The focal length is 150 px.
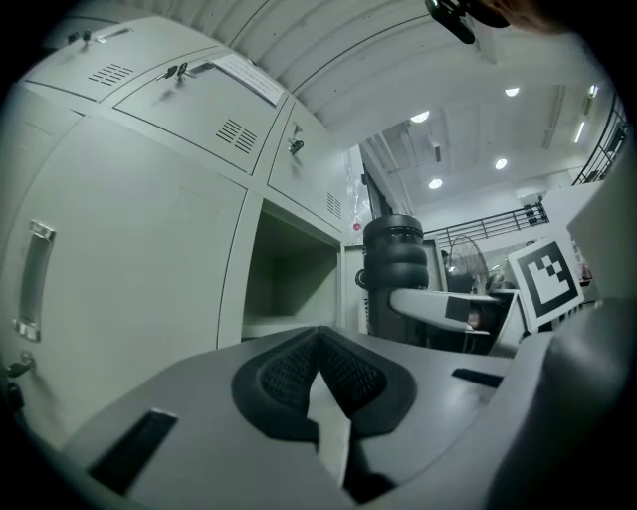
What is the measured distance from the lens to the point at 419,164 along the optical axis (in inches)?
163.56

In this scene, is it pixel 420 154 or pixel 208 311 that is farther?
pixel 420 154

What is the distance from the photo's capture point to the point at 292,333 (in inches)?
3.81

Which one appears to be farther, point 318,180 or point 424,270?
point 318,180

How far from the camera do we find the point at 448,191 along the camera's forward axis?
480.4cm

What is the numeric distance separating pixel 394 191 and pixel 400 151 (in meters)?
1.674

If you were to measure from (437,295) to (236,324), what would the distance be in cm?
22.7

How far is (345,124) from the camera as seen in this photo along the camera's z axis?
1154mm

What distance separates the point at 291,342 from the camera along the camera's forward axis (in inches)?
3.29

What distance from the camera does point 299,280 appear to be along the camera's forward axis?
1.842 feet

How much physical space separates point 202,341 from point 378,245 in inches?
9.49

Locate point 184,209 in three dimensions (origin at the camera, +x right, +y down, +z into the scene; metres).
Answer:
(-0.161, -0.054, 0.142)

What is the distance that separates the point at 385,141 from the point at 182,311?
5.116 m

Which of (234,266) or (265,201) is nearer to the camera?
(234,266)

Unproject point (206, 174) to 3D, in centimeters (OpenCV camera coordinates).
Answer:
(-15.6, -11.1, 16.6)

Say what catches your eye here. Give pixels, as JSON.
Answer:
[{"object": "lockers", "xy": [150, 230]}]

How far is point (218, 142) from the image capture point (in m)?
0.181

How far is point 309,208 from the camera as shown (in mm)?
329
